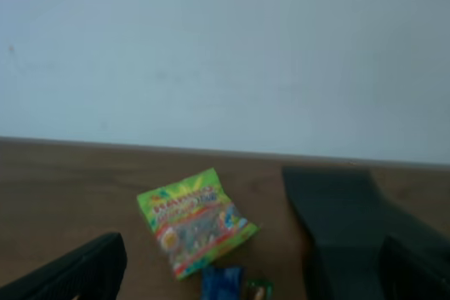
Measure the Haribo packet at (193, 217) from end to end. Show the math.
True size ≈ 13.2 cm
Edges: (156, 238), (229, 199)
Apparent size = √((229 - 156)² + (238 - 199)²) = 83 px
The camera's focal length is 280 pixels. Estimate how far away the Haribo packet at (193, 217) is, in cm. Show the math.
Depth = focal length × true size / apparent size = 280 × 13.2 / 83 = 44.5 cm
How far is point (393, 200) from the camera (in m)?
0.549
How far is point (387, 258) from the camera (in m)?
0.089
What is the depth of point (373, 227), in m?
0.416
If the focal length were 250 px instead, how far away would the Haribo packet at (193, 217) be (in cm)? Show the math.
Depth = focal length × true size / apparent size = 250 × 13.2 / 83 = 39.8 cm
